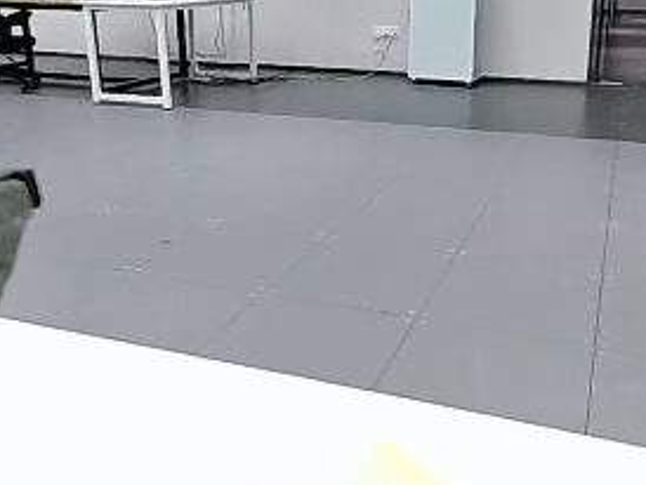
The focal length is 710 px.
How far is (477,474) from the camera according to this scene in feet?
1.304

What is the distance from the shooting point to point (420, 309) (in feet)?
6.006

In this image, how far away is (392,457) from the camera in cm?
40.9

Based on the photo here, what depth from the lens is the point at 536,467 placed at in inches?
15.75

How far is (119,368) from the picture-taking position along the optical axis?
1.745 feet

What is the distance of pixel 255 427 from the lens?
1.493 ft

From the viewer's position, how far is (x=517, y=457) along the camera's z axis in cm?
40.7

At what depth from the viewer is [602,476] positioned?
39.0 centimetres
